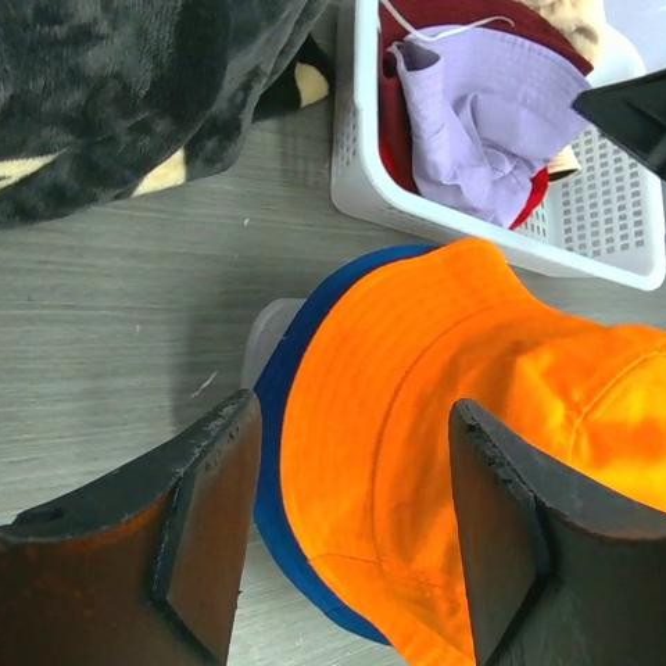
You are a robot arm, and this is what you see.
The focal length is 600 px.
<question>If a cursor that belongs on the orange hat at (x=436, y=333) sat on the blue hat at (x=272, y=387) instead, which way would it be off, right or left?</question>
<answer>Left</answer>
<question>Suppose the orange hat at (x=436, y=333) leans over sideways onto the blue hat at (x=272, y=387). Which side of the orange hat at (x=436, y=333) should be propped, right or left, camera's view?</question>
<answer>Left</answer>
